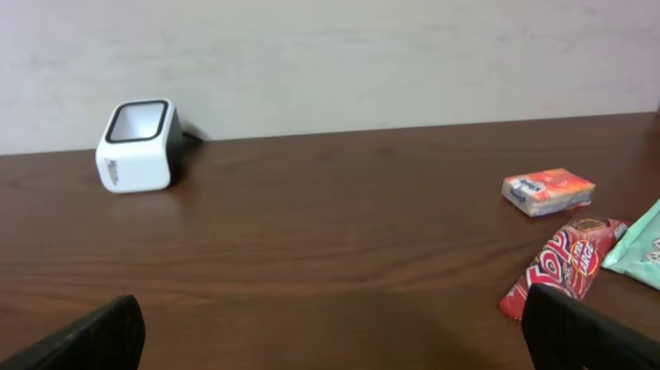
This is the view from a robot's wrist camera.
extra camera distance point 403,16 compared to point 84,307: 20.7 cm
depth of point 129,342: 8.4 cm
depth of point 323,367: 26.0 cm
